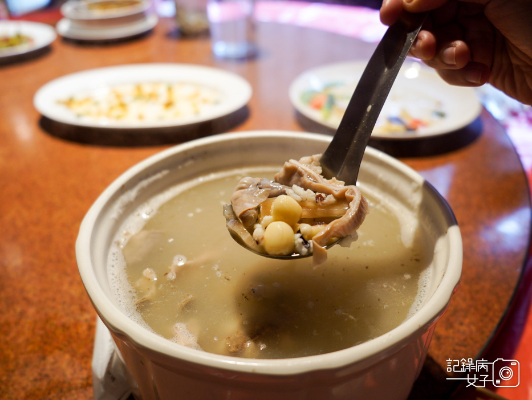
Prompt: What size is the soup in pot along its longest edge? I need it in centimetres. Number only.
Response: 18.5

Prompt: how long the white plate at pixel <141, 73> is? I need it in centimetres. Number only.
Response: 27.2

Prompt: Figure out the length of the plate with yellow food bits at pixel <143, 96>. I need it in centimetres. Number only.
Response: 26.1

